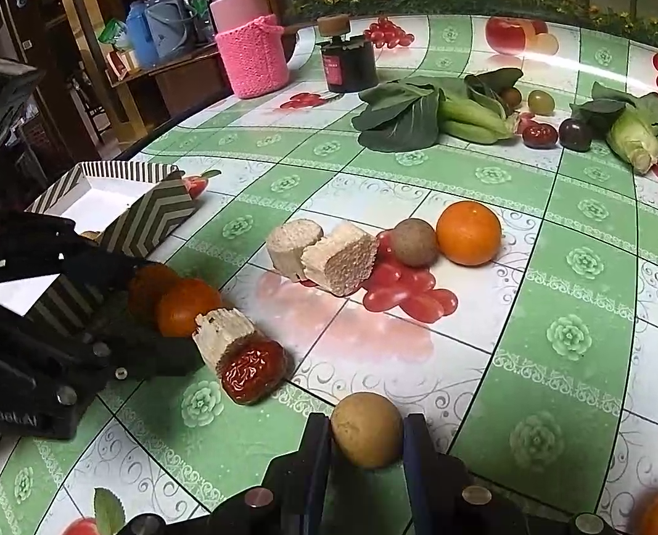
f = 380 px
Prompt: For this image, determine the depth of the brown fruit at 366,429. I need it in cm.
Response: approximately 10.3 cm

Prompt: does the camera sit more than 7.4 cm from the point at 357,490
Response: yep

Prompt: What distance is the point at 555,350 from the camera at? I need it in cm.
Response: approximately 12.8 cm

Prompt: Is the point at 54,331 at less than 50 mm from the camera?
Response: nope

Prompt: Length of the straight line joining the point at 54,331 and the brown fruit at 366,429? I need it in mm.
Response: approximately 115 mm

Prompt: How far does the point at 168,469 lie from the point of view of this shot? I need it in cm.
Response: approximately 12.6 cm

